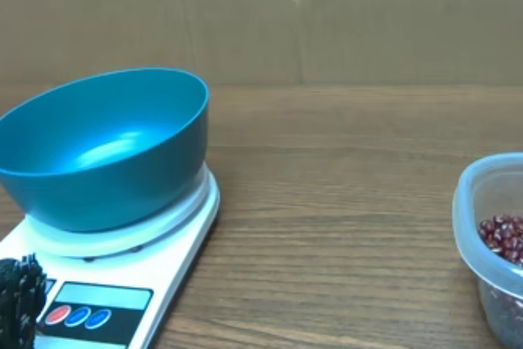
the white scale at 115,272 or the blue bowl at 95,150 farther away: the blue bowl
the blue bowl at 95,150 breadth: 13.5 cm
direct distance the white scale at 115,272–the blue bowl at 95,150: 14.2 cm
